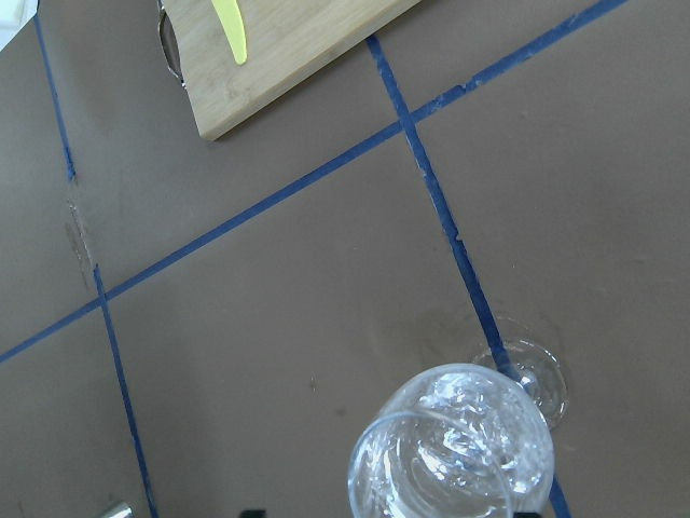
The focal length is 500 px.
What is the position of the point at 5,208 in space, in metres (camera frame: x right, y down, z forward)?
(-0.464, -0.066, 0.678)

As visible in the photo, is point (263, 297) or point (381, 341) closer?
point (381, 341)

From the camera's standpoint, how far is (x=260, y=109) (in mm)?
469

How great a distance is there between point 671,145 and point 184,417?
1.569 ft

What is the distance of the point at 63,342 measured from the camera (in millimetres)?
606

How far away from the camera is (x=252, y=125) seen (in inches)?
18.80

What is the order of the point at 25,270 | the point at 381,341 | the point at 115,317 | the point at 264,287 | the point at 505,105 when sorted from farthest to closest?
the point at 25,270 > the point at 115,317 > the point at 264,287 > the point at 381,341 > the point at 505,105

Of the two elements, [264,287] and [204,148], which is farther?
[204,148]

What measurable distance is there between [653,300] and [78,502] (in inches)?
24.91

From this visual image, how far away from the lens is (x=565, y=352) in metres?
0.341

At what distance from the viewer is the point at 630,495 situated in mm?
320

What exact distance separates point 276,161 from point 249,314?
0.480 ft

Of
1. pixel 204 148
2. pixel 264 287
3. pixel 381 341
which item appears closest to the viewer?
pixel 381 341

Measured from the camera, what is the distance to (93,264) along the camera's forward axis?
23.00 inches

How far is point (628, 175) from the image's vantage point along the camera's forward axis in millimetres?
327

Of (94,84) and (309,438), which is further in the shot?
(94,84)

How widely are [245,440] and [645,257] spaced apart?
36.7 cm

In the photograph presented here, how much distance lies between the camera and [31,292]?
64.2 centimetres

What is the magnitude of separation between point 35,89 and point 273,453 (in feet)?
1.853

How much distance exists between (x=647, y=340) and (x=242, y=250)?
0.339 meters

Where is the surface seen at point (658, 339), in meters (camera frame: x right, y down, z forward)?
(0.198, 0.052, 0.316)

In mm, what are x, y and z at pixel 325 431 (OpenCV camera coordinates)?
(-18, 150, 429)

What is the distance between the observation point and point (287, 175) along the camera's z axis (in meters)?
0.456
